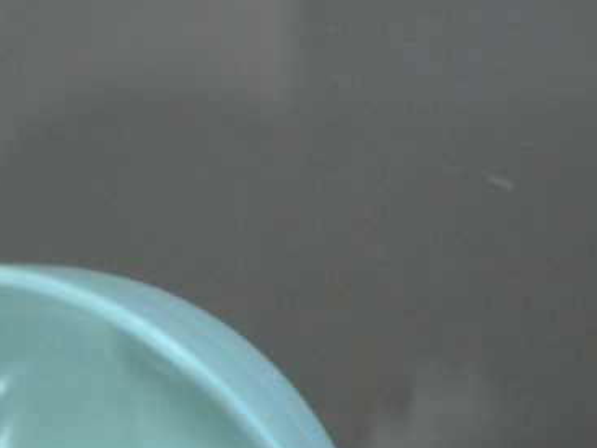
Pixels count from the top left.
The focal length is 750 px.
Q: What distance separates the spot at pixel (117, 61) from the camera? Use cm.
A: 21.9
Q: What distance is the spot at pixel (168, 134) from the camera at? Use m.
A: 0.217
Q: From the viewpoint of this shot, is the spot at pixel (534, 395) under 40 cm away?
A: yes
